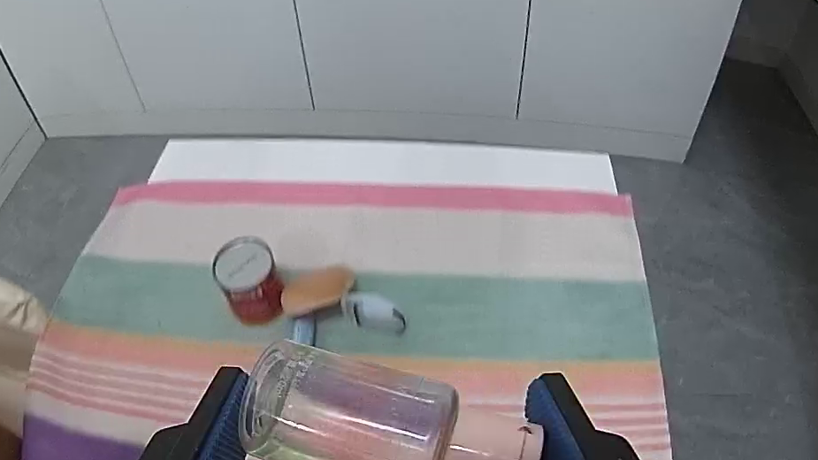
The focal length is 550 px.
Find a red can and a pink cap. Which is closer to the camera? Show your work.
Red can: pixel (242, 267), depth: about 45.5 cm
Pink cap: pixel (493, 458), depth: about 9.4 cm
Comparison: 9.4 < 45.5
Answer: pink cap
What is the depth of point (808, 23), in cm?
126.6
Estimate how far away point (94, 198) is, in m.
1.25
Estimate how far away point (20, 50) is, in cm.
117.4
